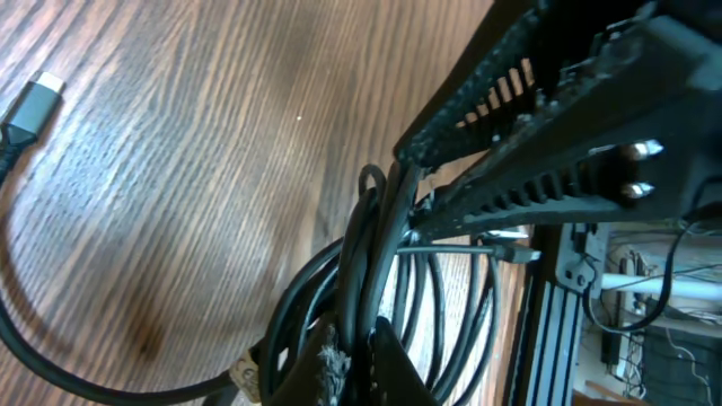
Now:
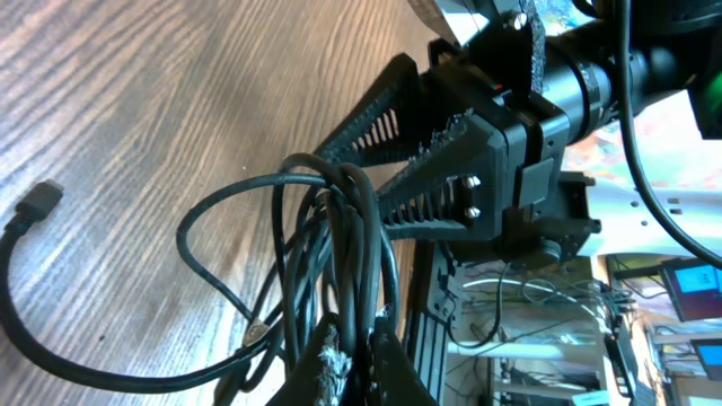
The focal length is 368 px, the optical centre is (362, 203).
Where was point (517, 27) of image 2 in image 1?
out of view
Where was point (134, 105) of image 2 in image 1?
[142, 53]
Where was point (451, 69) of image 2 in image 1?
moved
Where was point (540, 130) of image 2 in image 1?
moved
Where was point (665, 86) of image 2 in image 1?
moved
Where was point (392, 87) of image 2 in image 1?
moved
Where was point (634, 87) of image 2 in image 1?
moved
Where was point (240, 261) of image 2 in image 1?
[303, 240]
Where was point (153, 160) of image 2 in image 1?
[177, 124]
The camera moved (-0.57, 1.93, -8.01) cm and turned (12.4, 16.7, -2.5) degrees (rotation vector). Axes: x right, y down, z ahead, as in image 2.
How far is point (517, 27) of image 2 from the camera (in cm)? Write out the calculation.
In image 1: out of view, so can't triangulate
Depth by eye ≈ 14.7 cm
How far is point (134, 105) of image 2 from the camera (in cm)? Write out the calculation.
In image 1: (142, 53)
Lens distortion: small
Corrected for the turn = (142, 53) rotated by (-12.4, -16.7, 2.5) degrees = (-6, 101)
Parallax in x = -6 - 134 = -140 px
Pixels from centre = -6 - 362 = -368 px
Depth = (focal length * move right - pixels from centre * move ahead) / parallax = (368 * (-0.57) - (-368) * (-8.01)) / (-140) = (-209.76 - 2947.68) / (-140) = -3157.44 / (-140) = 22.6 cm
